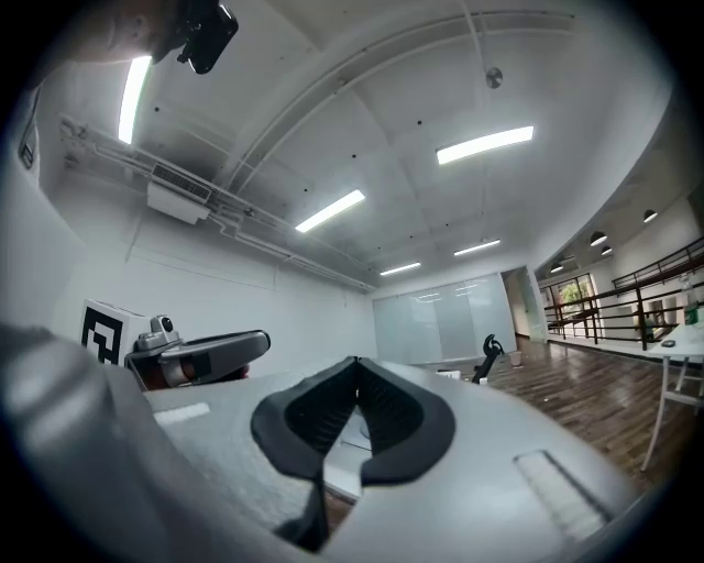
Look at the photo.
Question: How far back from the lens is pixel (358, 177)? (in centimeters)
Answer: 255 cm

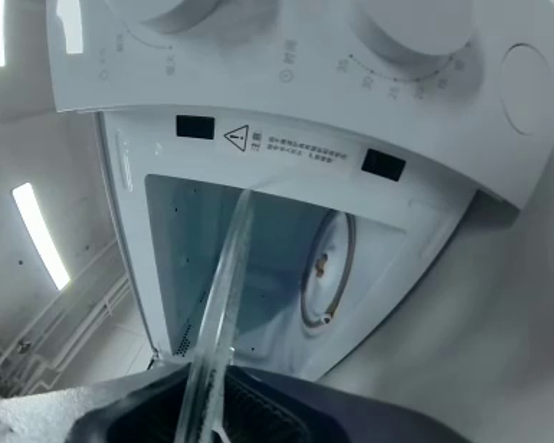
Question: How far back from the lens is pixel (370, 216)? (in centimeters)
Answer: 13 cm

